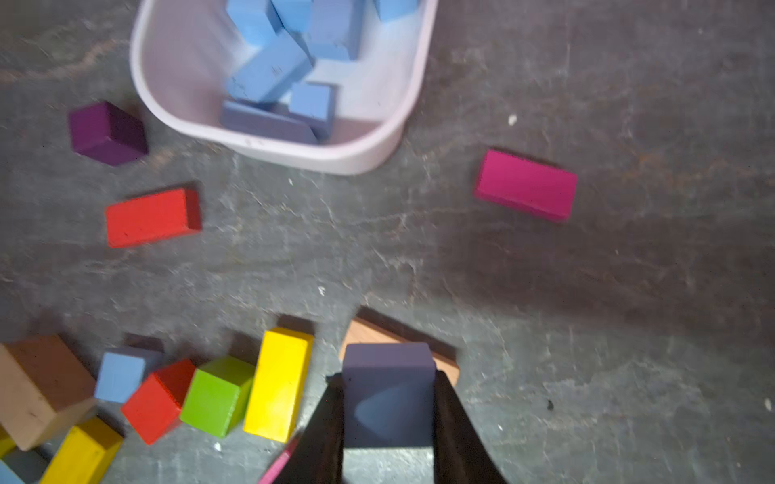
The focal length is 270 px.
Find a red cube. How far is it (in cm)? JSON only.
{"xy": [151, 407], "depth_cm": 16.4}
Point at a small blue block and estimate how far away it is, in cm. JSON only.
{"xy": [127, 364], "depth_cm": 18.3}
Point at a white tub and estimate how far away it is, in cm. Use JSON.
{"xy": [189, 49], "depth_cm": 17.9}
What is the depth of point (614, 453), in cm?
17.3
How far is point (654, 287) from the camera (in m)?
0.182
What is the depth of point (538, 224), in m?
0.192
